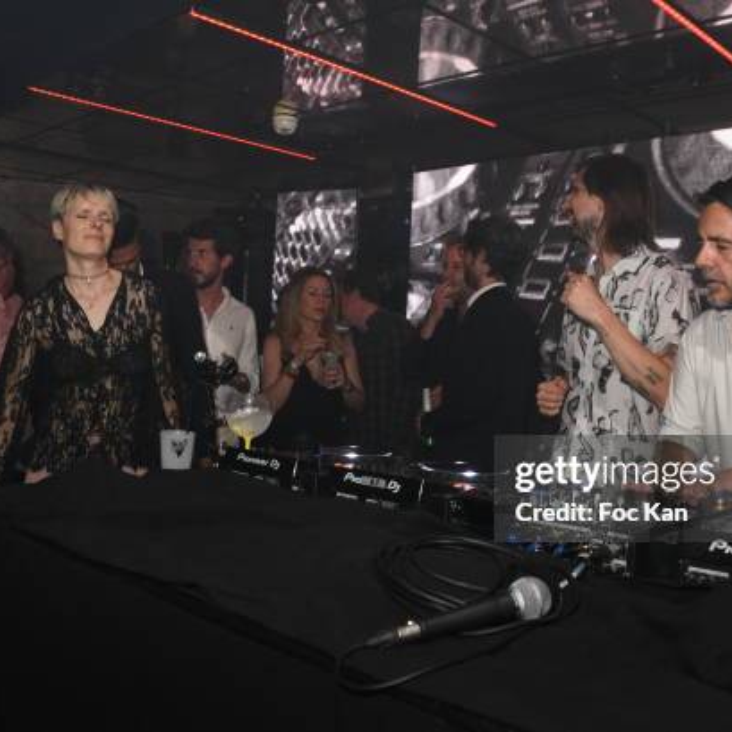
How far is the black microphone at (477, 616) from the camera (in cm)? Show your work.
Edge pixels: (366, 639), (553, 607)
Real size parallel to the image plane ≈ 19.3 cm
Apparent size = √((553 − 366)² + (639 − 607)²) = 190 px
Focal length ≈ 810 px
Depth = focal length × real size / apparent size = 810 × 19.3 / 190 = 82.3 cm
